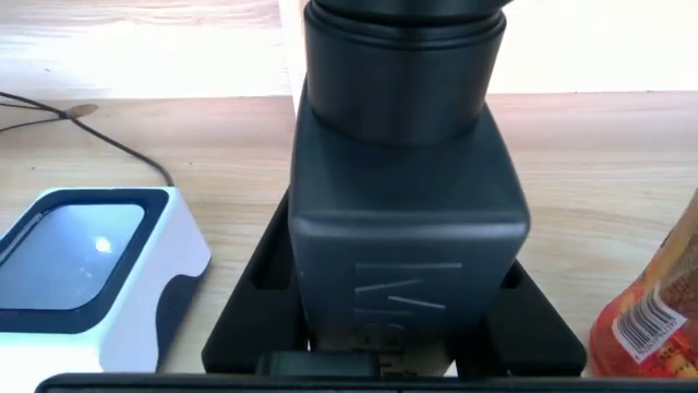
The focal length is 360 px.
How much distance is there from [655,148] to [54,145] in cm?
61.1

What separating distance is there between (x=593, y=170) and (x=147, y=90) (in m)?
0.517

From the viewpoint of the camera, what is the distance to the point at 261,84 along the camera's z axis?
44.6cm

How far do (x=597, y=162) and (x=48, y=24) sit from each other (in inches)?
24.21

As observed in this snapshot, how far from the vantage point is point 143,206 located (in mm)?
203

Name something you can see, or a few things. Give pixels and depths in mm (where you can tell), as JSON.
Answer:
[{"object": "dark bottle", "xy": [404, 219], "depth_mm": 55}, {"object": "orange bottle", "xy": [655, 317]}, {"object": "scanner", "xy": [88, 263]}]

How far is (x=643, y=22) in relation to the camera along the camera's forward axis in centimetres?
35.1

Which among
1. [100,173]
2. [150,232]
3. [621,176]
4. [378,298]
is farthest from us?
[100,173]

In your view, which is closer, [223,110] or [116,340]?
[116,340]

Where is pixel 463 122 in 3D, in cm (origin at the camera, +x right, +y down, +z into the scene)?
(2.1, -1.3, 6.4)

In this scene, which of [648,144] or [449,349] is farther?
[648,144]

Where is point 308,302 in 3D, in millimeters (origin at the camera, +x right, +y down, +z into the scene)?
(-8, 21, 70)

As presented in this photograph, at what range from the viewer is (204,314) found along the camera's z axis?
0.220 metres

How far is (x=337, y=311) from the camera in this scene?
71 mm

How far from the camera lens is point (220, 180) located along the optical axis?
1.060 ft

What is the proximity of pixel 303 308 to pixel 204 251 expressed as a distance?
0.189m

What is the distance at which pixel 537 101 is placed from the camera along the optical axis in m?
0.394

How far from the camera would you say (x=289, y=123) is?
1.300 feet
